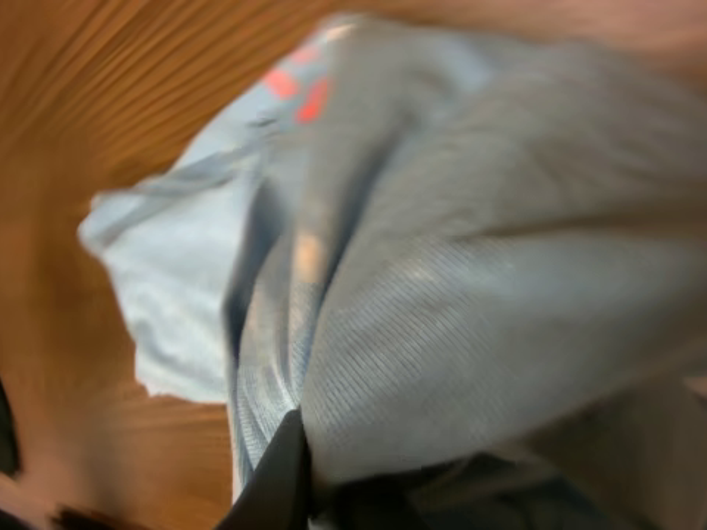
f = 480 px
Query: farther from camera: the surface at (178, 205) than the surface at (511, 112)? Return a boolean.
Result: True
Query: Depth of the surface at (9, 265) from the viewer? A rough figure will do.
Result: ~18in
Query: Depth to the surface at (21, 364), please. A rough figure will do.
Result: ~21in
